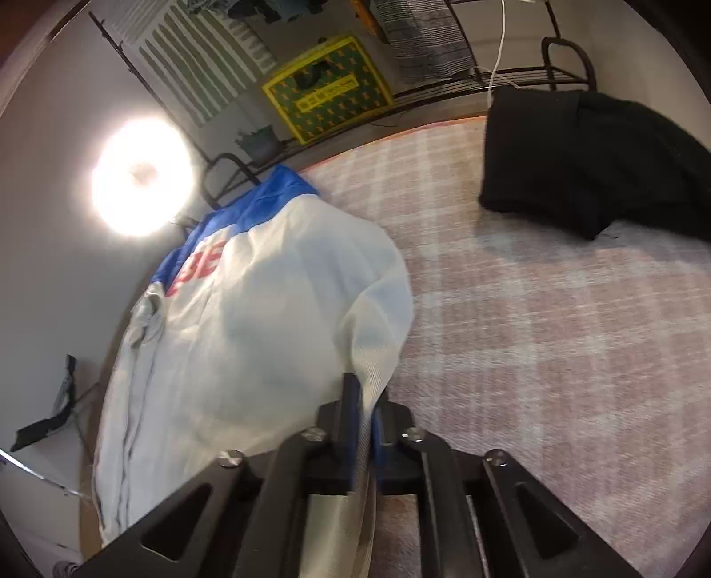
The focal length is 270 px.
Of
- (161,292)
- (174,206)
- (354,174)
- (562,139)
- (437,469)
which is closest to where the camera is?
(437,469)

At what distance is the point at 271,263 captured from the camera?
0.17 m

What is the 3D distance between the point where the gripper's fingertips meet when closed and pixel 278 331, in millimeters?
56

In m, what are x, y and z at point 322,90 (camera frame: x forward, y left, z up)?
(0.622, 0.105, 0.653)

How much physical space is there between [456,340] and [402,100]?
81.7 cm

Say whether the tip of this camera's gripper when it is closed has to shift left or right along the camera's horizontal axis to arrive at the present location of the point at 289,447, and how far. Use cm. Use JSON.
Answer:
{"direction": "left", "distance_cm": 2.2}

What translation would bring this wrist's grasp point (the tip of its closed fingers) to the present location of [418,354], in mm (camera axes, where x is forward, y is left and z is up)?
(8, -30, 14)

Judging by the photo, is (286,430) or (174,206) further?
(174,206)

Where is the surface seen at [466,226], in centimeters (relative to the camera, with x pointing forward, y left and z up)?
(17.0, -7.4, 5.7)

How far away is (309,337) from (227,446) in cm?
9.7

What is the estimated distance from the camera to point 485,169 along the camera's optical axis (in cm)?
16.3

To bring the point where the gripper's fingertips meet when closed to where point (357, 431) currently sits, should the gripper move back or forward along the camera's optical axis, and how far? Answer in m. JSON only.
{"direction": "back", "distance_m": 0.039}

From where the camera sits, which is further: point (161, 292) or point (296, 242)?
point (161, 292)

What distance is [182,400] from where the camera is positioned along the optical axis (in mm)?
195

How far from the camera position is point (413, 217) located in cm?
19.8

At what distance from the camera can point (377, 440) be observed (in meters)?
0.09

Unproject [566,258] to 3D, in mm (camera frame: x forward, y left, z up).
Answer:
(121, -118, 29)

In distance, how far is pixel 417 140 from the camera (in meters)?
0.27

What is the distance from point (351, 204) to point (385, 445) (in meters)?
0.22

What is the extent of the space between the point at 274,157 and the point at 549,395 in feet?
3.63

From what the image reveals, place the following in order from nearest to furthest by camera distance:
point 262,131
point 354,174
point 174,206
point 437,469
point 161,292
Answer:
1. point 437,469
2. point 354,174
3. point 161,292
4. point 174,206
5. point 262,131

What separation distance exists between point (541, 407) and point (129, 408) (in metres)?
0.39

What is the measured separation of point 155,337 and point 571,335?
407mm

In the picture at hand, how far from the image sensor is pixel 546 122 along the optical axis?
13.1 cm

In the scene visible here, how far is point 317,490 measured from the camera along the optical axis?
70 millimetres

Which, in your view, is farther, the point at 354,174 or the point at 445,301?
the point at 354,174

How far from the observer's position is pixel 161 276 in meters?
0.40
